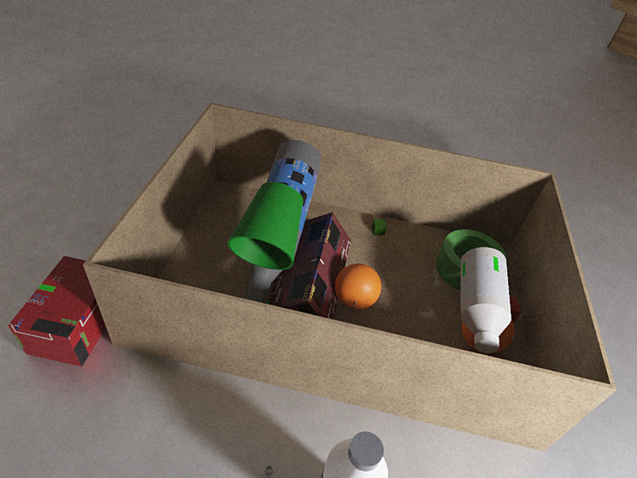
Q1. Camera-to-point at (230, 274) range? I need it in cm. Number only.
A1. 75.5

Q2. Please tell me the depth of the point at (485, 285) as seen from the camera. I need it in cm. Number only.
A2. 62.3

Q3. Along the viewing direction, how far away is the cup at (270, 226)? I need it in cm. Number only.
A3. 57.1

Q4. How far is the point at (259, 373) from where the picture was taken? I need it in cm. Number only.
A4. 61.5

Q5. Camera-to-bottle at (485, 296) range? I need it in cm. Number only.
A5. 61.0

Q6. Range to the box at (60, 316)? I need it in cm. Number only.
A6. 59.0

